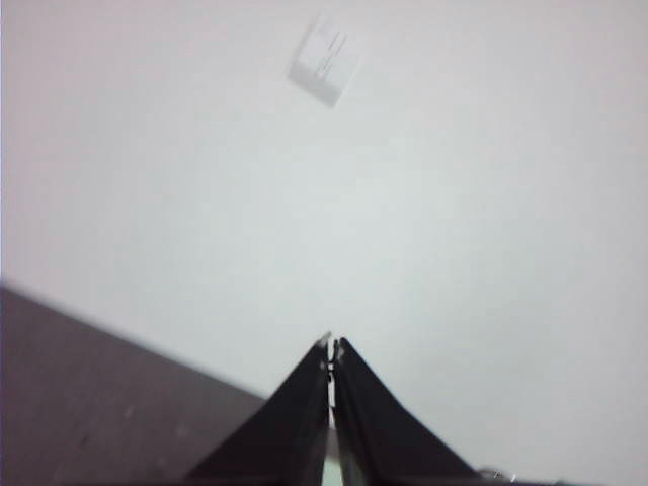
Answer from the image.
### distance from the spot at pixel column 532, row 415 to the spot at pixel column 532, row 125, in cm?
Looks like 55.7 cm.

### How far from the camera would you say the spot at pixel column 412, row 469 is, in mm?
68 mm, roughly.

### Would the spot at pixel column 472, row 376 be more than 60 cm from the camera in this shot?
yes

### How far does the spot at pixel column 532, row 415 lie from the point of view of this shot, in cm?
Depth: 90.9 cm.

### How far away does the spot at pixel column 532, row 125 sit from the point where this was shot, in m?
Approximately 0.807 m.

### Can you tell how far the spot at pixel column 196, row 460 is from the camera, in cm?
I'd say 50.6 cm.

